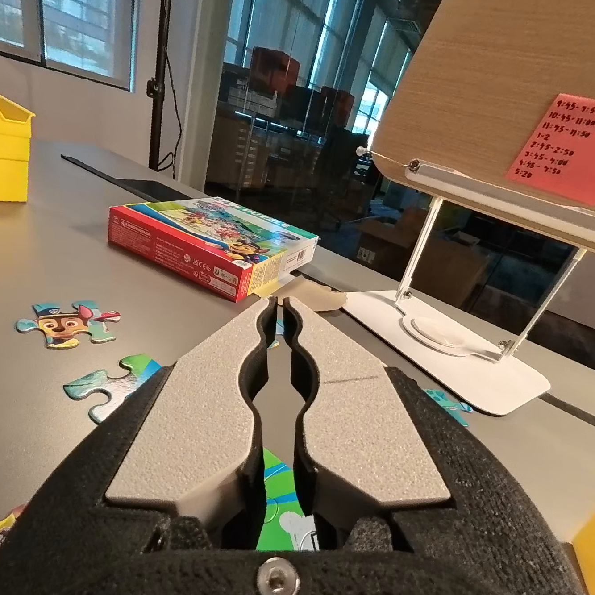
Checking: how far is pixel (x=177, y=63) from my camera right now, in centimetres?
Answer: It's roughly 318.6 centimetres from the lens.
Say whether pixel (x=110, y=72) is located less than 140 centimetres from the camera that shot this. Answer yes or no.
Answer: no
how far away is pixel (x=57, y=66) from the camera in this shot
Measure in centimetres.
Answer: Maybe 269.9 centimetres.
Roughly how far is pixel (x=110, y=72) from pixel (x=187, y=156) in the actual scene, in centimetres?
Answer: Straight line: 83.0 centimetres.
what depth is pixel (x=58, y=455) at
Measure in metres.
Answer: 0.168 metres from the camera.
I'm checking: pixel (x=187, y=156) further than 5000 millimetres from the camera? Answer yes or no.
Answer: no
